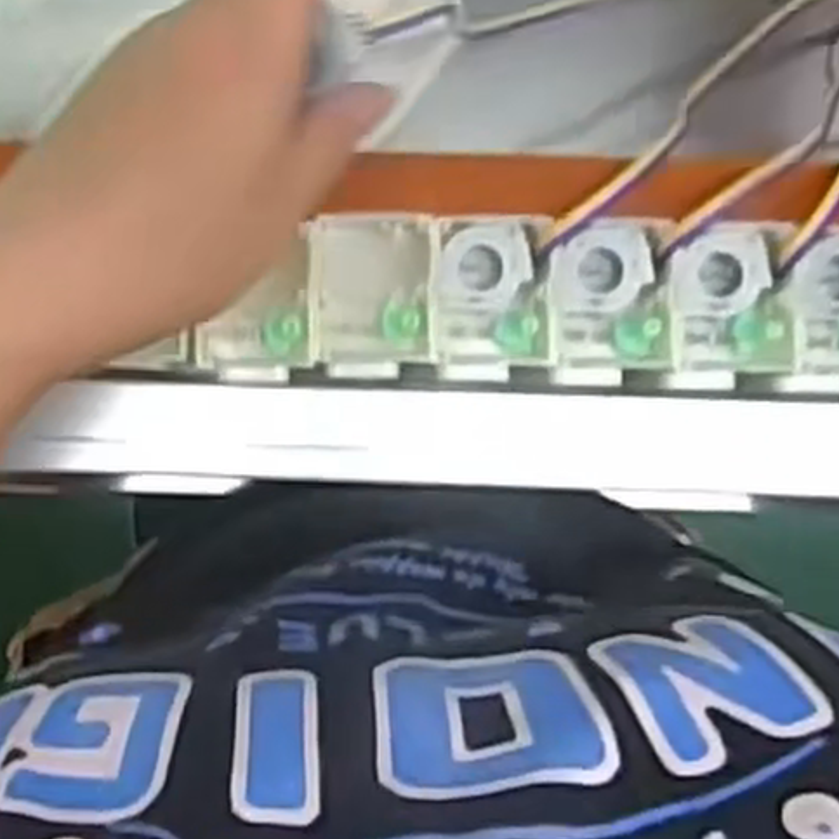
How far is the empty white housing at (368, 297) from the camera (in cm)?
38.0
